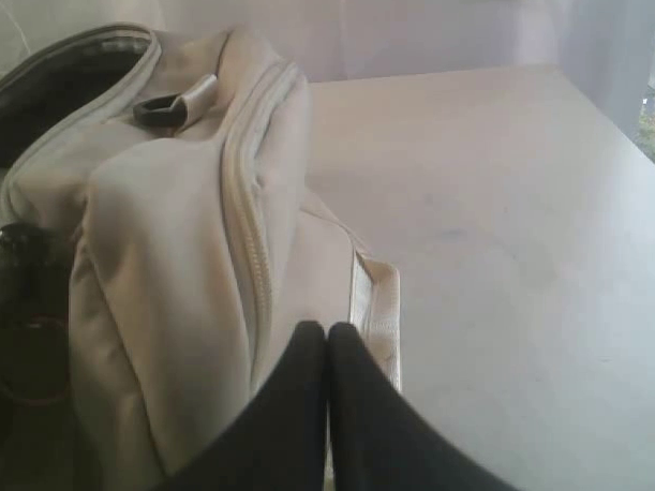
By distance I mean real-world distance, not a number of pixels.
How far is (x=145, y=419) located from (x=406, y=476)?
10.5cm

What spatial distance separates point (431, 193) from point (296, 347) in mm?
384

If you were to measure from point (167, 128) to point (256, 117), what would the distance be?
0.146 feet

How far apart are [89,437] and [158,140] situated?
0.10 metres

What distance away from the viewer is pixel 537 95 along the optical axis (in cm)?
61.5

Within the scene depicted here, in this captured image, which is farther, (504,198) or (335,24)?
(335,24)

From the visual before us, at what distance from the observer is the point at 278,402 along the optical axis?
83 millimetres

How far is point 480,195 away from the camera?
46.0cm

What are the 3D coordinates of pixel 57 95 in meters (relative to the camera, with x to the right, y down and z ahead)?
(-0.199, -0.110, 0.385)

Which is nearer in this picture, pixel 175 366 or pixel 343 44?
pixel 175 366

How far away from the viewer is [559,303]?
352 mm

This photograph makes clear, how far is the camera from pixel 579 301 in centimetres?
35.2

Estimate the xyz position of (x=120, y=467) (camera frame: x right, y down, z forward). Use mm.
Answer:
(-58, 62, 152)

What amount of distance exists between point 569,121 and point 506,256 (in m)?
0.25

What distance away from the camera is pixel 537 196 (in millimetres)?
452

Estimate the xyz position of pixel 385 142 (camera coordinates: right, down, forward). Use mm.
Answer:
(61, -109, 555)

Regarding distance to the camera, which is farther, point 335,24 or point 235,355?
point 335,24

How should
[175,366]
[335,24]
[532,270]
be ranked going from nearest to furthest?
[175,366] < [532,270] < [335,24]

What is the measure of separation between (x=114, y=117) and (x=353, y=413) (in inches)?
7.86

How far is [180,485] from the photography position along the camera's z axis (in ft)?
0.20

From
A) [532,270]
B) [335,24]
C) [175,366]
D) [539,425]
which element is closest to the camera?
[175,366]

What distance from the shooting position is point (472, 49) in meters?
0.74

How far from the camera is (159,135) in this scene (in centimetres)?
22.1
